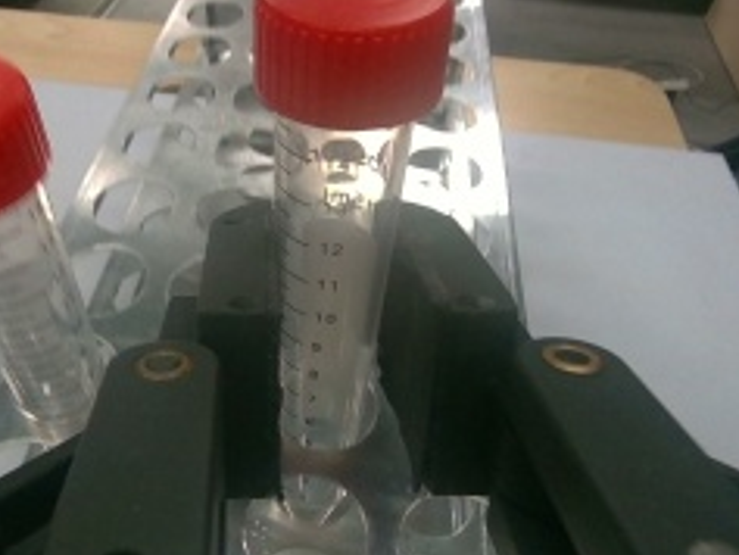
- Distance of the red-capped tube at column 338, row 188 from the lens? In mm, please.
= 75
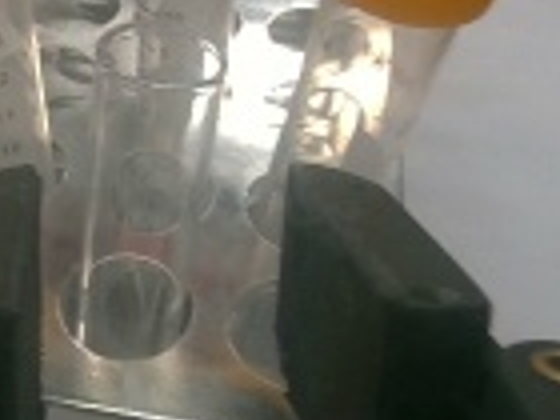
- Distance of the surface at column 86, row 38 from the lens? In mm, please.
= 160
